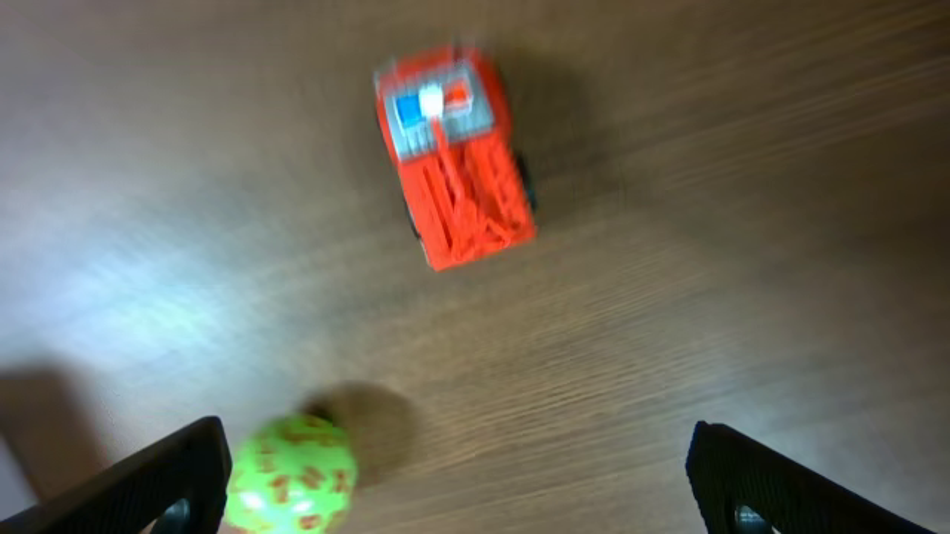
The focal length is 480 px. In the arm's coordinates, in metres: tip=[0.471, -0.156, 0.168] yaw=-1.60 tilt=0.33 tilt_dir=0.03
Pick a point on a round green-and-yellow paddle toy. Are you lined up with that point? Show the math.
Round green-and-yellow paddle toy: pixel (291, 482)
Going straight down, the gripper lands at: (478, 295)
Gap right in the image: about -0.088 m
Gap up in the image: about -0.082 m
Image right, in the arm's axes = (cos(yaw), sin(yaw)) = (cos(-1.60), sin(-1.60)) = (-0.029, -1.000)
Image up, in the arm's axes = (-sin(yaw), cos(yaw)) = (1.000, -0.029)
Move = gap right * image right + gap up * image up = -0.088 * (-0.029, -1.000) + (-0.082) * (1.000, -0.029) = (-0.079, 0.090) m
New position = tip + move = (0.471, -0.156) + (-0.079, 0.090) = (0.392, -0.066) m
Length of the move = sqrt((-0.079)^2 + 0.090^2) = 0.120 m
Lined up (within 0.02 m)? 0.120 >= 0.02, so no
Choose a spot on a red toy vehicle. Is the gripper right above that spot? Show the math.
Red toy vehicle: pixel (443, 111)
Going straight down, the gripper lands at: (478, 295)
Gap right in the image: about -0.013 m
Gap up in the image: about 0.085 m
Image right, in the arm's axes = (cos(yaw), sin(yaw)) = (cos(-1.60), sin(-1.60)) = (-0.029, -1.000)
Image up, in the arm's axes = (-sin(yaw), cos(yaw)) = (1.000, -0.029)
Move = gap right * image right + gap up * image up = -0.013 * (-0.029, -1.000) + 0.085 * (1.000, -0.029) = (0.085, 0.011) m
New position = tip + move = (0.471, -0.156) + (0.085, 0.011) = (0.556, -0.145) m
Length of the move = sqrt(0.085^2 + 0.011^2) = 0.086 m
Lined up (within 0.02 m)? 0.086 >= 0.02, so no
